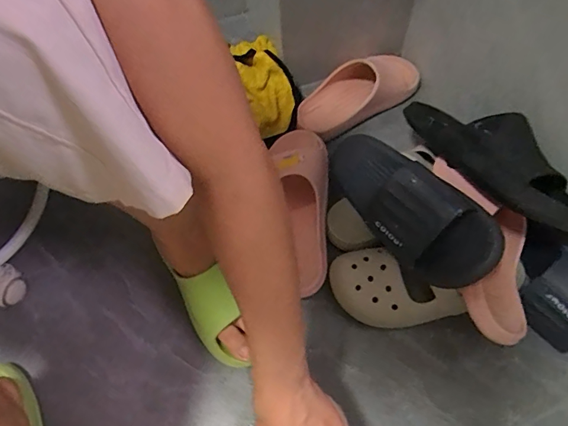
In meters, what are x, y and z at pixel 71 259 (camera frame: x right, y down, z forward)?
(-0.314, 0.069, 0.626)

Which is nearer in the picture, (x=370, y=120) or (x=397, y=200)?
(x=397, y=200)

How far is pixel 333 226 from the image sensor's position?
1.984ft

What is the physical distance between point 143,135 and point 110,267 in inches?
16.58

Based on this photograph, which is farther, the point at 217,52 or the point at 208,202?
the point at 208,202

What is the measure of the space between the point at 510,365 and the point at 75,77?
1.872ft

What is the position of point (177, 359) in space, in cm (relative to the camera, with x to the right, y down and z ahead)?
(-14.0, 19.1, 55.3)

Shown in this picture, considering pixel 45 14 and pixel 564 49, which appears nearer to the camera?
pixel 45 14

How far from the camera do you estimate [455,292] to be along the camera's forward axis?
1.677 feet

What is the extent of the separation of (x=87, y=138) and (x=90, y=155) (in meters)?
0.023

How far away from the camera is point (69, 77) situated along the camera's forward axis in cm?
21.1

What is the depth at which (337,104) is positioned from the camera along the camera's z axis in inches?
27.40

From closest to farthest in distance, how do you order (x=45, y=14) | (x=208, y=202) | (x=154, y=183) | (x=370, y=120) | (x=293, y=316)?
(x=45, y=14), (x=154, y=183), (x=208, y=202), (x=293, y=316), (x=370, y=120)

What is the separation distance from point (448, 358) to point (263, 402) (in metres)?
0.265

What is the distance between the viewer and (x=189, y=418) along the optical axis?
1.723ft

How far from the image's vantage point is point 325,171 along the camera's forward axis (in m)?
0.622

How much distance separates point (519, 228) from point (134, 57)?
488mm

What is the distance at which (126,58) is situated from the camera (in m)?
0.238

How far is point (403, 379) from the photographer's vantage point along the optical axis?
531 millimetres

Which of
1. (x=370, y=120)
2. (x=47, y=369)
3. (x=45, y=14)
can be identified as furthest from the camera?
(x=370, y=120)

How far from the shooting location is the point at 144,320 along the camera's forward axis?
22.63 inches

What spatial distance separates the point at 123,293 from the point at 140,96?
413 millimetres

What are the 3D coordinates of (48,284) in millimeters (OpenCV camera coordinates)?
(-335, 102, 601)
